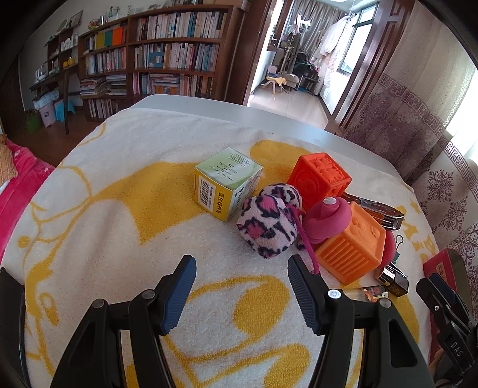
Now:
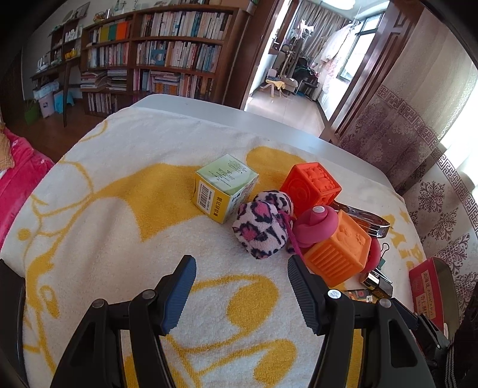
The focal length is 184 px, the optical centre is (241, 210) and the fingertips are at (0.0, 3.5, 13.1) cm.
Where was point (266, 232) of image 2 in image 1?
[273, 228]
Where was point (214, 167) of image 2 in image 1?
[215, 161]
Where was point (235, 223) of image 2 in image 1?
[239, 220]
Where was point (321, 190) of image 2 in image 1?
[330, 181]
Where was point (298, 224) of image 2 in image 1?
[307, 218]
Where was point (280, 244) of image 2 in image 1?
[289, 241]
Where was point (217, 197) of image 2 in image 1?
[218, 193]
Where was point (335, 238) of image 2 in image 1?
[349, 232]
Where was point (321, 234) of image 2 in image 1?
[333, 228]
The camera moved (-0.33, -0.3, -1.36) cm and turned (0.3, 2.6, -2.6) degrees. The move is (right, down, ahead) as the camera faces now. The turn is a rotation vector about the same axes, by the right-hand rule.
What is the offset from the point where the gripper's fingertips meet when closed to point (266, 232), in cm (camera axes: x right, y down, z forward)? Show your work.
Same point in image 1: (273, 228)
Lens distortion: small
Corrected for the turn = (273, 228) rotated by (-0.3, -2.6, 2.6) degrees = (264, 230)
Shift in x = 264 - 266 = -2 px, too small to triangulate
Depth ≈ 15.3 cm
Right of the camera = (x - centre x) * depth / focal length = (266 - 241) * 15.3 / 184 = 2.1 cm
Down from the camera = (y - centre y) * depth / focal length = (232 - 210) * 15.3 / 184 = 1.8 cm
Offset = (right, down, depth) - fingertips = (2.1, 1.8, 15.3) - (0.0, 3.5, 13.1) = (2.1, -1.7, 2.2) cm
Is that point where the fingertips would close? no
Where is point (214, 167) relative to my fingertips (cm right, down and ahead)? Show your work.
Same point in image 1: (215, 161)
Lens distortion: small
Corrected for the turn = (215, 161) rotated by (-0.3, -2.6, 2.6) degrees = (209, 160)
Shift in y = 160 - 167 = -7 px, too small to triangulate
Depth ≈ 17.8 cm
Right of the camera ≈ -2.7 cm
Down from the camera ≈ -4.3 cm
Offset = (right, down, depth) - fingertips = (-2.7, -4.3, 17.8) - (0.0, 3.5, 13.1) = (-2.7, -7.8, 4.7) cm
Is that point where the fingertips would close? no
